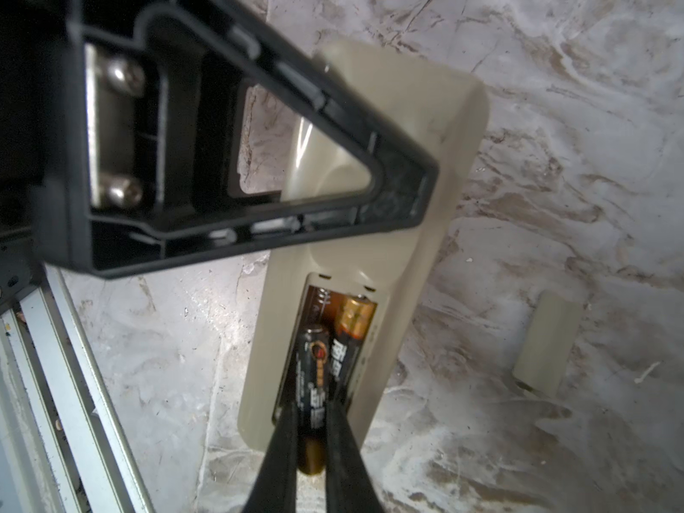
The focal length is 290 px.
the camera and the marble table near column 573, row 133 less than 350 millimetres apart?
Yes.
How far back from the lens is the surface at column 385, row 408? In millimeters, please. Just the number.
189
Give me the range from the camera to the batteries near column 309, row 377. In millimeters, please. Just the number.
87
How far into the scene is the surface at column 8, row 454, counting from the camera? In millimeters, please. Just the number.
192
Estimate the camera's range to the remote control near column 396, row 249. In millimeters, please. Just the number.
81
Measure the remote control near column 396, row 249 to the batteries near column 309, row 377, straight line. In millimeters, please. Just the number.
44
From the marble table near column 573, row 133, how far is the surface at column 49, row 396? In millimeters, please. Just the number.
418
